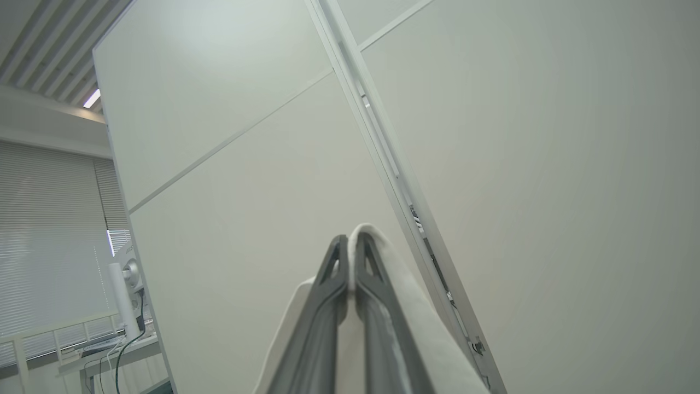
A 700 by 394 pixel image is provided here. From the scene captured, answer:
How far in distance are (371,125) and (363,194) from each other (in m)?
0.17

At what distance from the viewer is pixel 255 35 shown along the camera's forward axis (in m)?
0.80

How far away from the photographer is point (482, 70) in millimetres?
581

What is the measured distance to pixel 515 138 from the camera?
1.821ft

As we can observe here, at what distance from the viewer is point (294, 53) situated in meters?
0.75

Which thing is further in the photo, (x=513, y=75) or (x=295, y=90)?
(x=295, y=90)

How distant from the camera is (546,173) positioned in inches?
20.99

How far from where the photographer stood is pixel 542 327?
0.53 meters

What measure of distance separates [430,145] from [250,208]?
549 millimetres

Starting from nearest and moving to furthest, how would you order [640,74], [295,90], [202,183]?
[640,74] → [295,90] → [202,183]

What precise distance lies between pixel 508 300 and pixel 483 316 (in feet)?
0.21

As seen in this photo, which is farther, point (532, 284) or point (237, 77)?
point (237, 77)

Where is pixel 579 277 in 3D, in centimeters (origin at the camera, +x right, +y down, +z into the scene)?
(44.6, 11.6, 50.7)

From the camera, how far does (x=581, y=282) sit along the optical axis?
505mm

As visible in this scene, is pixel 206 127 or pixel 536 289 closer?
pixel 536 289

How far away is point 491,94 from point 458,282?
41.8 cm

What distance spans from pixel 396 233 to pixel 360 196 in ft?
0.44

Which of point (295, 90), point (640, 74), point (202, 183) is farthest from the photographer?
point (202, 183)

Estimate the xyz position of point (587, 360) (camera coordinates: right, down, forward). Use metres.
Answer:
(0.459, 0.275, 0.496)

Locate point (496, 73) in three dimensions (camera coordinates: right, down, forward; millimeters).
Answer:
(316, -312, 569)

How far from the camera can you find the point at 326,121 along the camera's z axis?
0.73 m

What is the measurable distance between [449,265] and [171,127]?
1.01 meters

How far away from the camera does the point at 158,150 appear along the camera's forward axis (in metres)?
0.97
